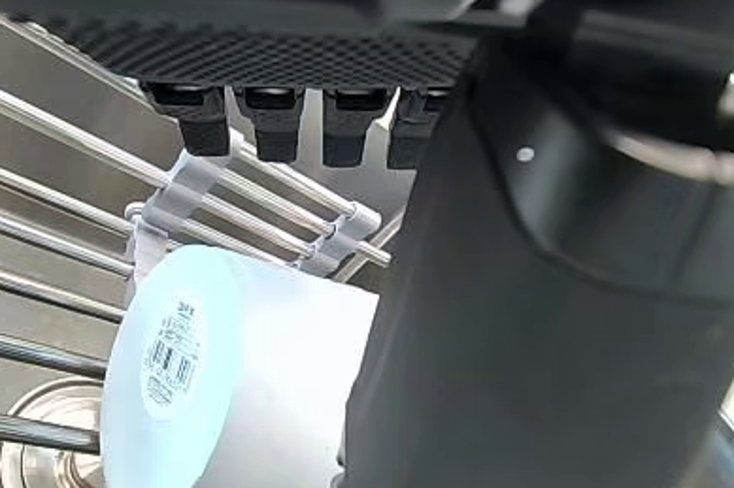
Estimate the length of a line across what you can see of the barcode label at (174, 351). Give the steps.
Actual span ~ 3.2 cm
Endpoints: (151, 413), (193, 302)
Span in the image = sqrt((193 - 151)**2 + (413 - 302)**2) = 119 px
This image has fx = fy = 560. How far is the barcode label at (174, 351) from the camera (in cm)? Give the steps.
Depth = focal length * actual span / span in the image = 560 * 3.2 / 119 = 15.1 cm
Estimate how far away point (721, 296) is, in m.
0.042
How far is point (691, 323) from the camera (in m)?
0.043
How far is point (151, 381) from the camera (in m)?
0.155
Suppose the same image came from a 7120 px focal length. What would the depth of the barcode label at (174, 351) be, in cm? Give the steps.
Depth = focal length * actual span / span in the image = 7120 * 3.2 / 119 = 191.5 cm
